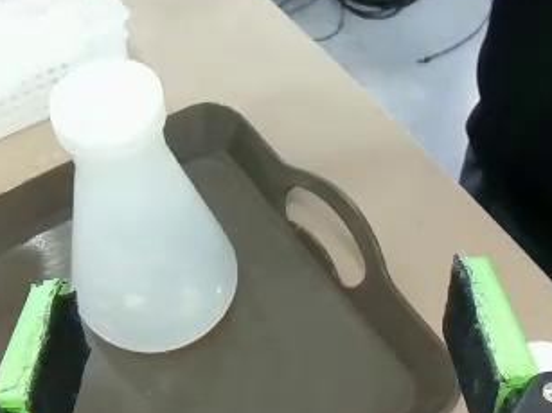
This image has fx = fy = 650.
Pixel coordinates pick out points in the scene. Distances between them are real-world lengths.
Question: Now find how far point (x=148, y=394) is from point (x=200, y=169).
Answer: 0.173 m

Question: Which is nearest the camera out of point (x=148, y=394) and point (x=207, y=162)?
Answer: point (x=148, y=394)

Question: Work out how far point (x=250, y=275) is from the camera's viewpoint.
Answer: 0.418 m

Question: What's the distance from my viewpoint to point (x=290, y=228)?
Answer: 0.439 m

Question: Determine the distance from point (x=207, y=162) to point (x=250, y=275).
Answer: 0.102 m

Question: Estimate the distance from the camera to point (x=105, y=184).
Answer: 0.290 m

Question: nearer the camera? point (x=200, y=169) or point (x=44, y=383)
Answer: point (x=44, y=383)

